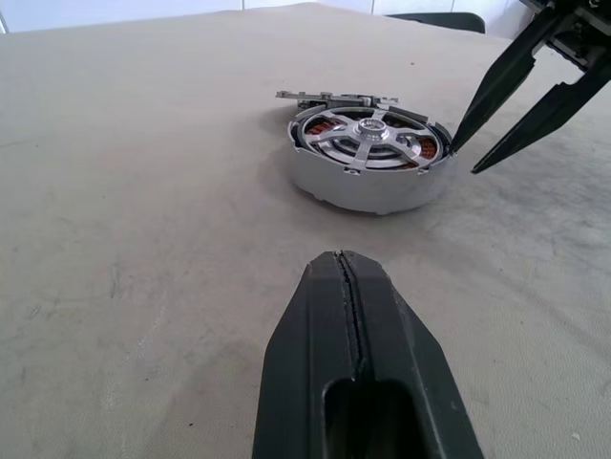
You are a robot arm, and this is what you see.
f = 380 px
<question>What's the range from the camera to pixel [361, 180]?</question>
<answer>Roughly 19.1 centimeters</answer>
<question>Determine whether pixel [194, 179] or pixel [596, 432] is closer to the camera.</question>
<answer>Pixel [596, 432]</answer>
<question>Compute the depth of pixel [132, 285] in camera coordinates.</question>
<answer>Roughly 15.6 centimeters</answer>
